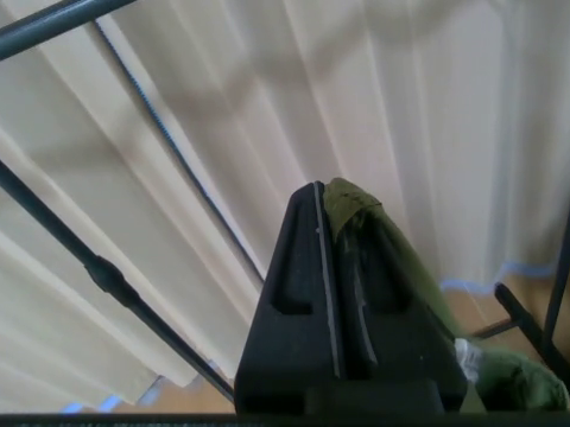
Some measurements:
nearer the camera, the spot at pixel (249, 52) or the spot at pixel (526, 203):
spot at pixel (249, 52)
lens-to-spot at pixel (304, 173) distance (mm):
766
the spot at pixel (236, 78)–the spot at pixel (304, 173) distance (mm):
222
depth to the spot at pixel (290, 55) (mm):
659
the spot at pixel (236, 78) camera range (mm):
650
